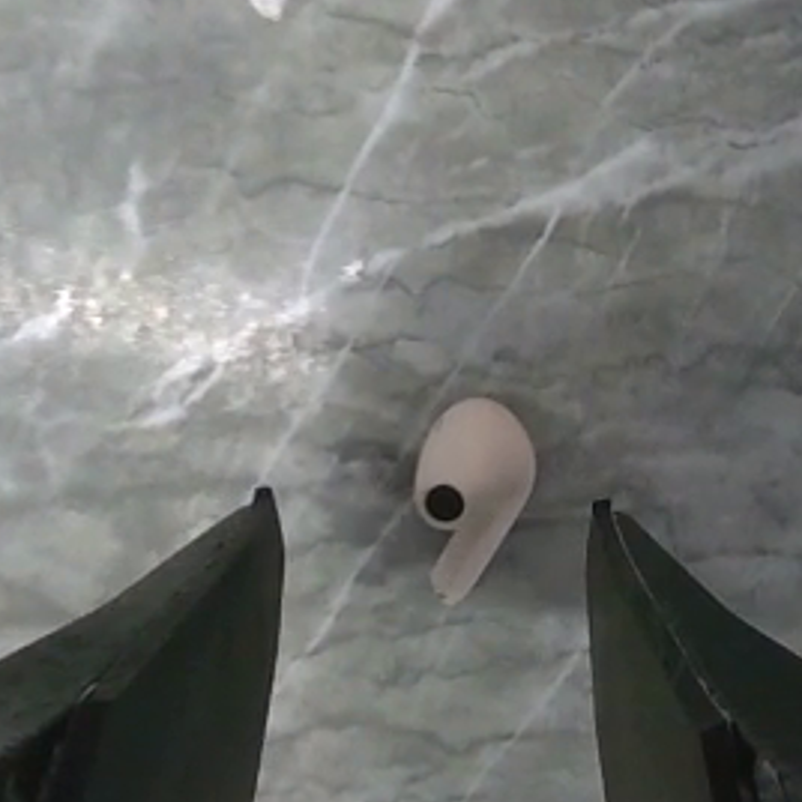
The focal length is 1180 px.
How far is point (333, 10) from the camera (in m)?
0.146
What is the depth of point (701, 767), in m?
0.074
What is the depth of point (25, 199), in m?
0.158
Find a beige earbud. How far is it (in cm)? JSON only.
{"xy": [480, 456], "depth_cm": 15.4}
